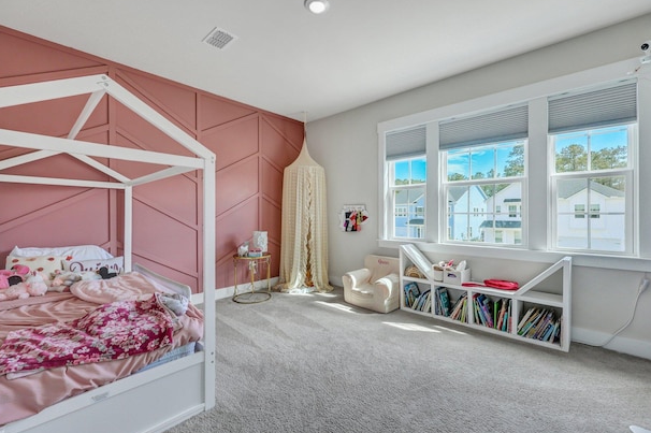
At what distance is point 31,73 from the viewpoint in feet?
8.55

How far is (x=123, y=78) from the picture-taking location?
10.1ft

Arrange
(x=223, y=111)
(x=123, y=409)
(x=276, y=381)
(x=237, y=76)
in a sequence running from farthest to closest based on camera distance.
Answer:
(x=223, y=111)
(x=237, y=76)
(x=276, y=381)
(x=123, y=409)

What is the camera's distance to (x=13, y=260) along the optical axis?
236cm

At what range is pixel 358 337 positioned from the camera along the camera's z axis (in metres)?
2.72

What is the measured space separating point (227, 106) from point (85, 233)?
7.12ft

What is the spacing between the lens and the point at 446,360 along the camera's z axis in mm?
2312

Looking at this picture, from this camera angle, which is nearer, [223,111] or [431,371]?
[431,371]

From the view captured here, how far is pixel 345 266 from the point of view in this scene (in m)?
4.45

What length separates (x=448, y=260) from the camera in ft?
11.1

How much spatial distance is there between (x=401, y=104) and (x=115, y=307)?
3.55 meters

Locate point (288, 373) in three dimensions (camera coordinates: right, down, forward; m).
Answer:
(-0.26, 1.11, 2.14)

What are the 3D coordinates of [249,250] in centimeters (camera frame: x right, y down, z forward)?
(-101, 46, 404)

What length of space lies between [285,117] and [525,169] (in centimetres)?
329

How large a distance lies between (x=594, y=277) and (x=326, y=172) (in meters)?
3.33

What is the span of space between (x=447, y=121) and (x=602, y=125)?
1.33m

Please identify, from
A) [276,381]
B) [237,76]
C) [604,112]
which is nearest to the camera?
[276,381]

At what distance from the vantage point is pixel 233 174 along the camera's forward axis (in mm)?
4045

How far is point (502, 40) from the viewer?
2.61 m

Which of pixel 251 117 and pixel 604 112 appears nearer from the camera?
pixel 604 112

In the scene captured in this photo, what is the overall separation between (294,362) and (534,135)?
9.60 feet

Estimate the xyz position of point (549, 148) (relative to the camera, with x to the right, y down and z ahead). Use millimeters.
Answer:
(2059, -624, 2743)
